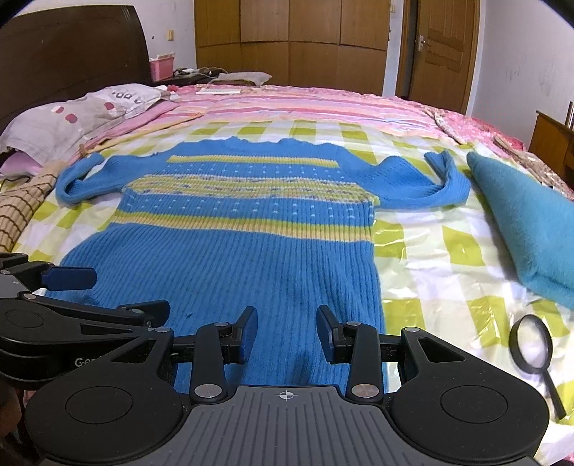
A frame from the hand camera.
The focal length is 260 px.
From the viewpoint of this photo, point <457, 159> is 47.9 cm away.
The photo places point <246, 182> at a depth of 36.3 cm.
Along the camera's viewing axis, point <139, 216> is 30.3 cm out.
